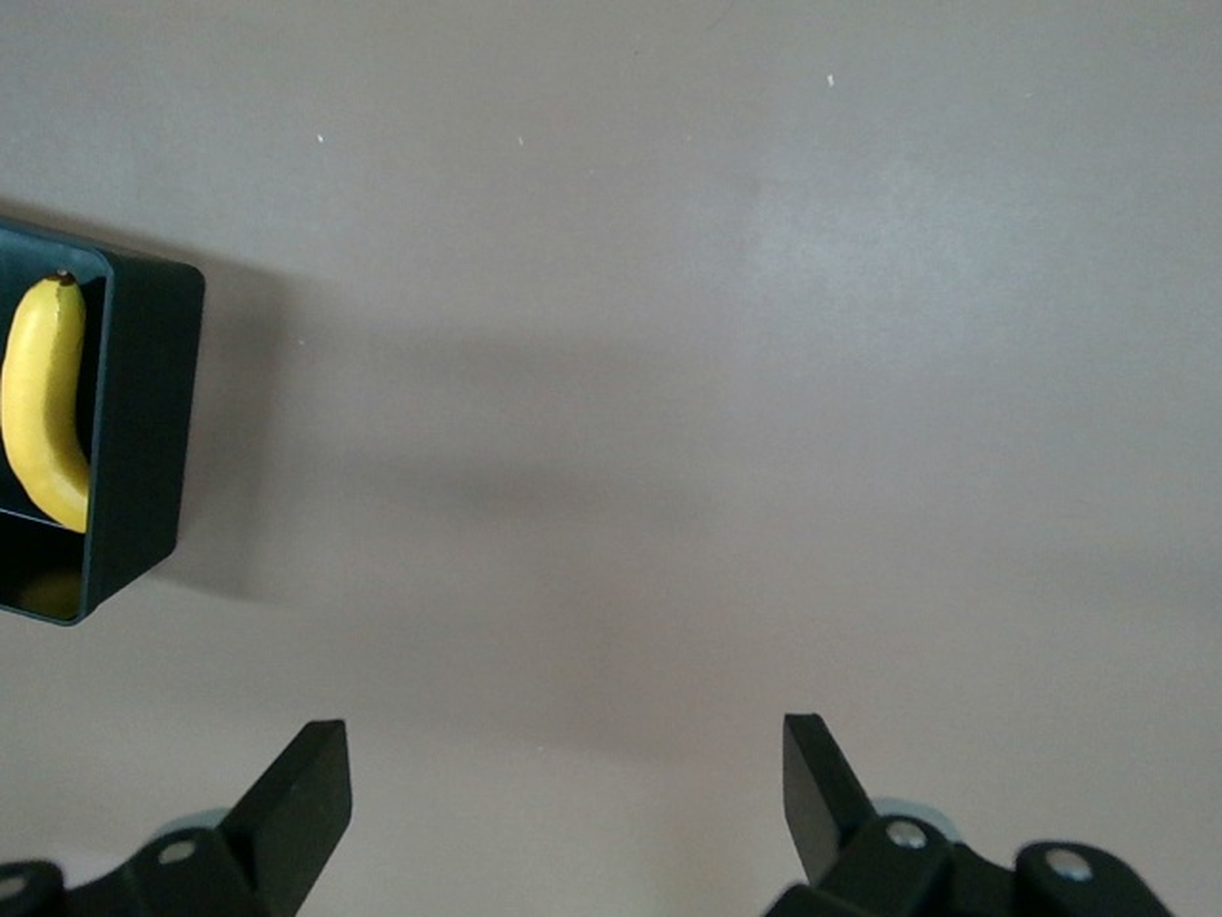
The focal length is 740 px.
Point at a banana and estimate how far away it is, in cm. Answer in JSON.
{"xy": [48, 463], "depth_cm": 51.0}
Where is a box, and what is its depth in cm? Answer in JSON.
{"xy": [142, 297], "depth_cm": 44.6}
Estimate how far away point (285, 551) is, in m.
0.553
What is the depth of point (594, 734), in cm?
56.6
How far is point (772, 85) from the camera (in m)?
0.456
